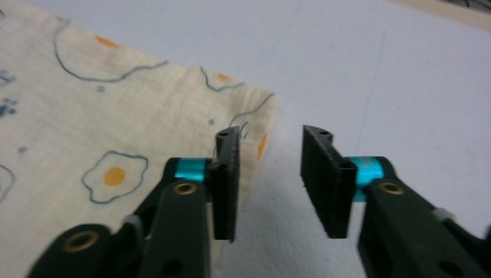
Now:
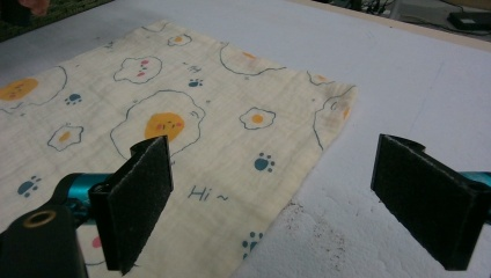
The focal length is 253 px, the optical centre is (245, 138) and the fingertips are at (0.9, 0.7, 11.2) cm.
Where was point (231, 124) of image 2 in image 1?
[64, 197]
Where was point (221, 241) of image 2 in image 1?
out of view
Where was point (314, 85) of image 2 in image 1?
[213, 92]
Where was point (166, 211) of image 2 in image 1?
out of view
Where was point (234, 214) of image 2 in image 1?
out of view
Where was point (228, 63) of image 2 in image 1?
[70, 59]
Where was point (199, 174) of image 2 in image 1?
out of view
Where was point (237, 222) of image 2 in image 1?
out of view
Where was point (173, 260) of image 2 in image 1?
out of view
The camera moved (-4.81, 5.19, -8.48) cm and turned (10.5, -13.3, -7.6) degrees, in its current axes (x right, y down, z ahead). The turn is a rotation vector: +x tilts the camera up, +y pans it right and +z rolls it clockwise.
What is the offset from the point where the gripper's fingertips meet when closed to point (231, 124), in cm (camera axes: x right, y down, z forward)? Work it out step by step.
Match in image 1: (64, 197)
Lens distortion: small
Without the rotation = (64, 197) rotated by (-10.5, 13.3, 7.6) degrees = (127, 218)
Shift in x = 127 - 231 = -104 px
Pixels from centre = 127 - 245 = -118 px
Depth = (focal length * move right - pixels from centre * move ahead) / shift = (253 * (-4.81) - (-118) * (-8.48)) / (-104) = (-1216.93 - 1000.64) / (-104) = -2217.57 / (-104) = 21.3 cm
Right of the camera = (x - centre x) * depth / focal length = (231 - 245) * 21.3 / 253 = -1.2 cm
Down from the camera = (y - centre y) * depth / focal length = (124 - 138) * 21.3 / 253 = -1.2 cm
From the fingertips = (right, down, depth) - fingertips = (-1.2, -1.2, 21.3) - (0.9, 0.7, 11.2) = (-2.1, -1.9, 10.1) cm
Would the fingertips close on that exact spot? no
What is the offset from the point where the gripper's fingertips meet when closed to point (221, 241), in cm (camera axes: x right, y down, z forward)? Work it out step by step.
Match in image 1: out of view, so can't triangulate
Estimated depth: about 14.7 cm
Right of the camera = (x - centre x) * depth / focal length = (221 - 245) * 14.7 / 253 = -1.4 cm
Down from the camera = (y - centre y) * depth / focal length = (241 - 138) * 14.7 / 253 = 6.0 cm
From the fingertips = (right, down, depth) - fingertips = (-1.4, 6.0, 14.7) - (0.9, 0.7, 11.2) = (-2.3, 5.3, 3.5) cm
Would the fingertips close on that exact spot? no
